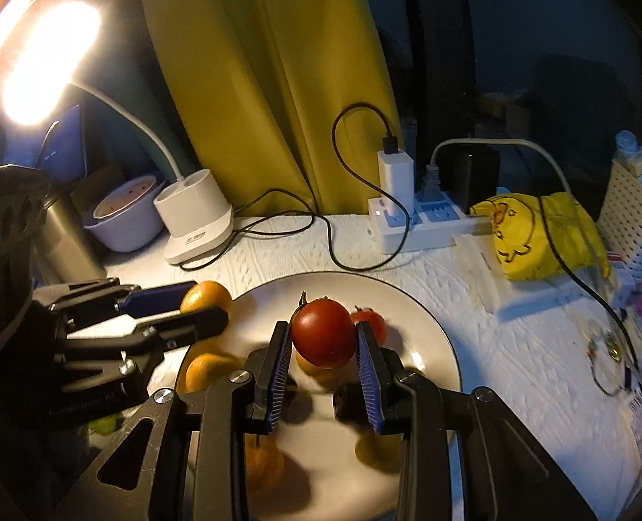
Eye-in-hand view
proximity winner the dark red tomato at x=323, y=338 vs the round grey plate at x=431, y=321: dark red tomato
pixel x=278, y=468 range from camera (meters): 0.099
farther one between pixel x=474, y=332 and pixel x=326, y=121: pixel x=326, y=121
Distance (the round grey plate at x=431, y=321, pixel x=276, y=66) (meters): 0.266
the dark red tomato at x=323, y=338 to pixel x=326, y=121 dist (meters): 0.219
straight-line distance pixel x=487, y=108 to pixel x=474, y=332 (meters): 0.287
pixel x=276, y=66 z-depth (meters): 0.203
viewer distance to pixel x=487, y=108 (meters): 0.244
